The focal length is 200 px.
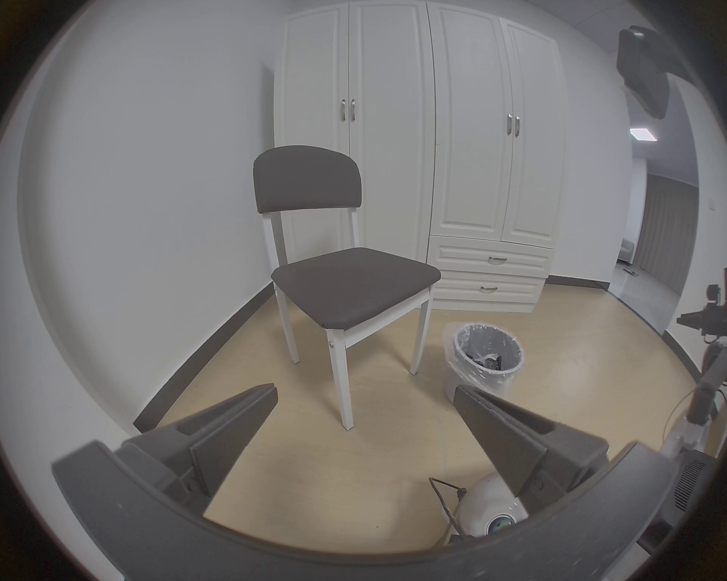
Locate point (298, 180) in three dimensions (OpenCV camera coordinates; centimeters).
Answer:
(-19.8, -34.0, 53.1)

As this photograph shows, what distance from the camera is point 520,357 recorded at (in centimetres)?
47.0

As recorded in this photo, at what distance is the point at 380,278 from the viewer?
477 mm

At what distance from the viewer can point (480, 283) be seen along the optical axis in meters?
1.02

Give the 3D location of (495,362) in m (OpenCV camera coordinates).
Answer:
(0.403, 0.215, 0.507)

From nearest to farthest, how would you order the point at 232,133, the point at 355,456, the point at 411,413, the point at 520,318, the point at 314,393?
the point at 355,456 < the point at 411,413 < the point at 314,393 < the point at 232,133 < the point at 520,318

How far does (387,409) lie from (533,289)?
1.12 metres

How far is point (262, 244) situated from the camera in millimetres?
1180

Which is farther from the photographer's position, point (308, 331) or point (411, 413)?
point (308, 331)

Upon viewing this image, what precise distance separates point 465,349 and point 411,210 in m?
0.68

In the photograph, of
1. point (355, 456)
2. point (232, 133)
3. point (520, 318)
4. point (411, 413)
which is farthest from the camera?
point (520, 318)

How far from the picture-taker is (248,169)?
93.4cm

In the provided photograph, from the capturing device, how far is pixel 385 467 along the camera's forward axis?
430 millimetres

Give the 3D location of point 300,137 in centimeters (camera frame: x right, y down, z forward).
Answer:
(-31.1, -76.8, 78.7)

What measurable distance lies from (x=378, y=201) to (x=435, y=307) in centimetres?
69.7

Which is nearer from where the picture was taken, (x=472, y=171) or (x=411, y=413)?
(x=411, y=413)

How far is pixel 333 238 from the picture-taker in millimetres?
1025

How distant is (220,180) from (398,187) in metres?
0.89

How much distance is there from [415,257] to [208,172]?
1.12 m

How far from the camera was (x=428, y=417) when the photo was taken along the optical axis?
563 mm

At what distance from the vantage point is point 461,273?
1.01 meters

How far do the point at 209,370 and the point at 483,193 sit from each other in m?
1.54

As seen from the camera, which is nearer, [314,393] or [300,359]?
[314,393]
